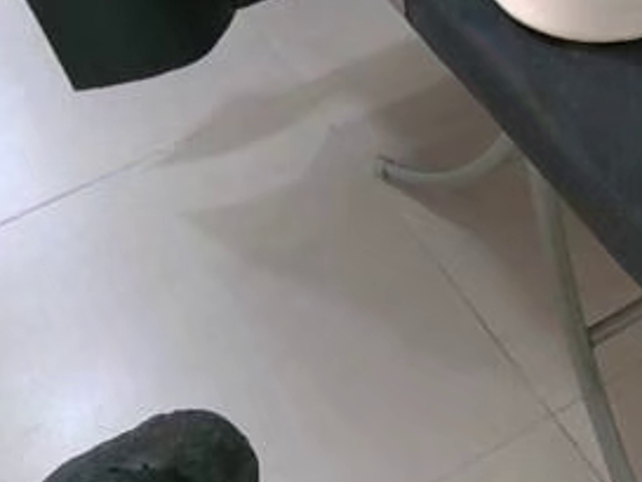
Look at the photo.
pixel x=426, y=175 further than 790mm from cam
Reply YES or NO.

YES.

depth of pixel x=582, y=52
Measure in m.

It's roughly 0.267m from the lens.

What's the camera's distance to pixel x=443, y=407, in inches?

Maybe 38.5in.

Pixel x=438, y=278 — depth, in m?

Roughly 1.082m.

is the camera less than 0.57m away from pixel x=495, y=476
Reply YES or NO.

NO.

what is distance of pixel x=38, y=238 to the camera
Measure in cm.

122.7cm from the camera.

